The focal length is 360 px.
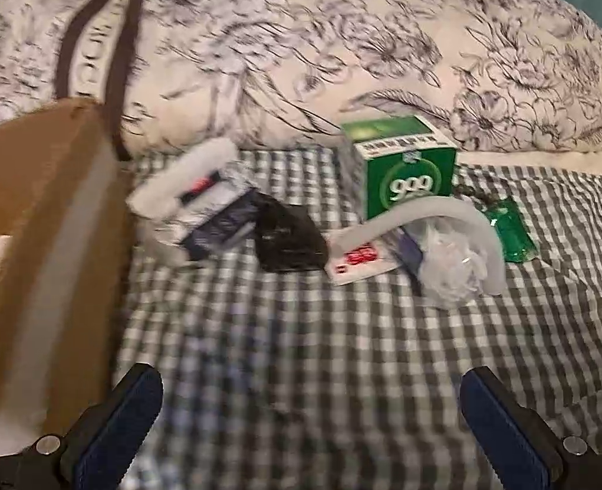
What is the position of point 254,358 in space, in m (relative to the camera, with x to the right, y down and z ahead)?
(-0.032, 0.077, 0.241)

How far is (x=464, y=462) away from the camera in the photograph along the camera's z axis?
0.573 feet

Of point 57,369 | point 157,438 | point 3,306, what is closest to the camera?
point 3,306

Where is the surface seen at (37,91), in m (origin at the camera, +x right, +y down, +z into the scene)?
(-0.377, -0.224, 0.385)

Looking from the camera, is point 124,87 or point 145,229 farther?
point 124,87

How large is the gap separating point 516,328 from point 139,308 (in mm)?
304

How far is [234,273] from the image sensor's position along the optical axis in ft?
0.978

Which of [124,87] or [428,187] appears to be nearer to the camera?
[428,187]

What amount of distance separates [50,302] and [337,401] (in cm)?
18.2

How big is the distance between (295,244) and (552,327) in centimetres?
22.7

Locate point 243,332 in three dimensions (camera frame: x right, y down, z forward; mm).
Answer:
(-42, 63, 255)

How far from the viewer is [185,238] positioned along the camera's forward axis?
29.5 cm

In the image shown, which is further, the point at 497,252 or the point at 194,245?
the point at 194,245

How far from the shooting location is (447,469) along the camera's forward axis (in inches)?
6.87

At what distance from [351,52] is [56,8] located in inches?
17.53

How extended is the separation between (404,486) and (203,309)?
0.189m

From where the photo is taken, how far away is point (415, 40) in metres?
0.381

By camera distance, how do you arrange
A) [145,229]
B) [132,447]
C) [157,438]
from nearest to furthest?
1. [132,447]
2. [157,438]
3. [145,229]

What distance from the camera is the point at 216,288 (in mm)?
284

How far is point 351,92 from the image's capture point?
1.234 feet

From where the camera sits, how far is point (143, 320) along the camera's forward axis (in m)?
0.265

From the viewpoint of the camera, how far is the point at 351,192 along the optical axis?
1.134 ft

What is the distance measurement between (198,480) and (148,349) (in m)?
0.104
